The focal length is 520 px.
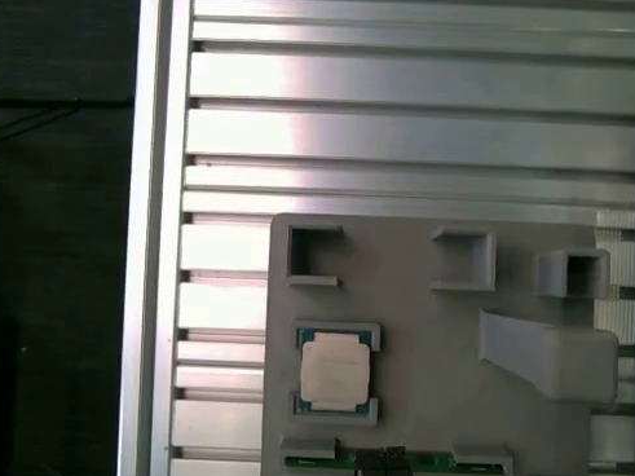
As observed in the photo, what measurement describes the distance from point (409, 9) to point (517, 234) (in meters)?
0.173

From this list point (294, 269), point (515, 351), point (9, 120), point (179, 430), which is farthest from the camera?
point (9, 120)

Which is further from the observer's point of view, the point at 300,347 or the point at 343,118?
the point at 343,118

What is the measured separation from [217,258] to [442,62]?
0.205 m

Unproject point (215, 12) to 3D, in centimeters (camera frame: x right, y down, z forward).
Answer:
(-7.1, -15.7, 37.2)

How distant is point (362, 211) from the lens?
1.153 feet

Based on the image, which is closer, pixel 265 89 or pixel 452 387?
pixel 452 387

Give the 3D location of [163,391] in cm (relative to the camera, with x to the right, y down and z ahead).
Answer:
(-10.4, 10.4, 34.9)

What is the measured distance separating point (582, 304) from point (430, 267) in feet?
0.346

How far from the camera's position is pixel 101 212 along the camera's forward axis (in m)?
1.252

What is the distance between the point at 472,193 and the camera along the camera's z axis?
348 mm

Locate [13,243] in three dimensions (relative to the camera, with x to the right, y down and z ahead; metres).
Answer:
(-0.720, 0.015, 1.260)

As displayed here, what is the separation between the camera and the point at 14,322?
123.8 cm

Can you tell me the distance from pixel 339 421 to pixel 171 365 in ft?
0.395

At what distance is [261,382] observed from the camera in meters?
0.345

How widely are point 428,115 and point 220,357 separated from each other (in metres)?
0.219

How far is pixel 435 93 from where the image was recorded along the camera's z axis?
355mm

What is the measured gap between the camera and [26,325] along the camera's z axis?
1.235 metres

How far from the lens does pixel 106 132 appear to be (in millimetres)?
1269

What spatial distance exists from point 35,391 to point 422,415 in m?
1.172

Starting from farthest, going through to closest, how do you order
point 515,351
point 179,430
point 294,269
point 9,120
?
1. point 9,120
2. point 179,430
3. point 294,269
4. point 515,351

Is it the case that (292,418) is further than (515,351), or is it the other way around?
(292,418)

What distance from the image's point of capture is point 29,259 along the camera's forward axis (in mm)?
1253
